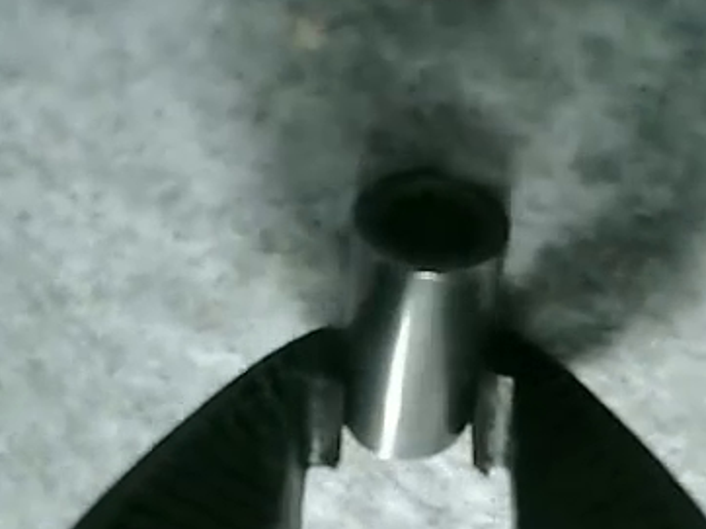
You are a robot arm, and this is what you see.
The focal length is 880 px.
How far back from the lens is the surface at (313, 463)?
11.4 centimeters
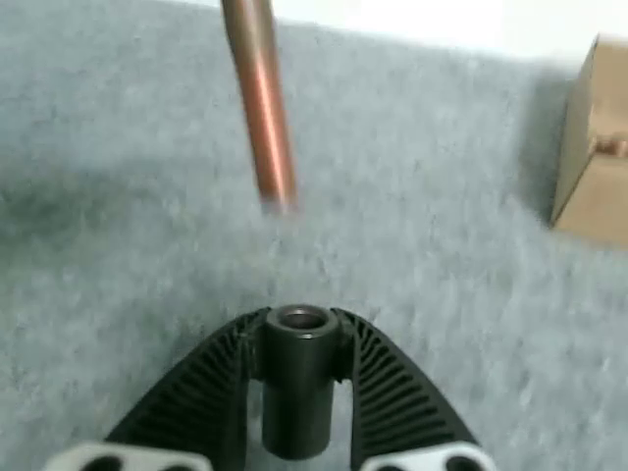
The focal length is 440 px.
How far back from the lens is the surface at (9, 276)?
24.3 centimeters
